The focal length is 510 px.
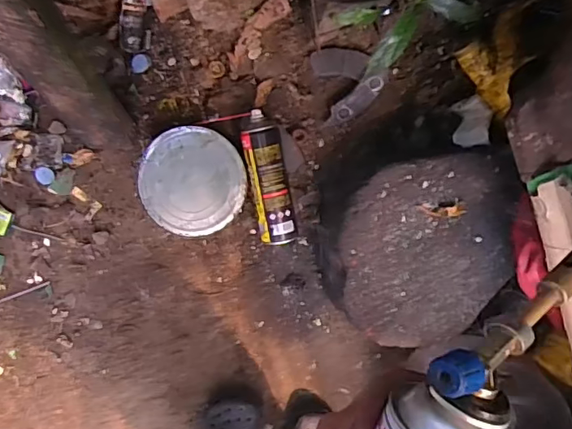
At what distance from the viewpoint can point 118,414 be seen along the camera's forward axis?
0.909m

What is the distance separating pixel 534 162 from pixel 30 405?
0.910 meters

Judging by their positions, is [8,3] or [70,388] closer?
[8,3]

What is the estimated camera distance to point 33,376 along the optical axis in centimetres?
90.6

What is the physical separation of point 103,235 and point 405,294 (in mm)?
527

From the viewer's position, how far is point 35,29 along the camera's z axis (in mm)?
546

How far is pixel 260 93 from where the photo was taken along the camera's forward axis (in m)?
0.869

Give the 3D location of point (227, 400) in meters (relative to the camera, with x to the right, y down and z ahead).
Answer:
(-0.108, 0.342, 0.929)

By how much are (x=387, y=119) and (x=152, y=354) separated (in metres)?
0.593

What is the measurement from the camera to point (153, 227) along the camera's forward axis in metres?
0.891

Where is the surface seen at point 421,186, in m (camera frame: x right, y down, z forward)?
(0.195, -0.041, 0.791)

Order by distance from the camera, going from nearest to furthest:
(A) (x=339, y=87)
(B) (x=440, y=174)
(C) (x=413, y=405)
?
(C) (x=413, y=405) → (B) (x=440, y=174) → (A) (x=339, y=87)

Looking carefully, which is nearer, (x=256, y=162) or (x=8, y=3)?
(x=8, y=3)

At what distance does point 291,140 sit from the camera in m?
0.890

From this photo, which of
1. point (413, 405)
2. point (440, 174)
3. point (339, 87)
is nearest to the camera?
point (413, 405)

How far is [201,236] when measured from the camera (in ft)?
2.951

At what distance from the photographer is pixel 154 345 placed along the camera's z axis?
0.928 metres

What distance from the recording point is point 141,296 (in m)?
0.924

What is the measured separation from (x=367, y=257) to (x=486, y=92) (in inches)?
12.55

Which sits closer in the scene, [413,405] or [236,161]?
[413,405]

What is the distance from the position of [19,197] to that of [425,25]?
750mm

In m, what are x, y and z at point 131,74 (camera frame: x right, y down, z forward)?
(-0.273, -0.247, 0.877)

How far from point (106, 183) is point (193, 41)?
0.959 feet
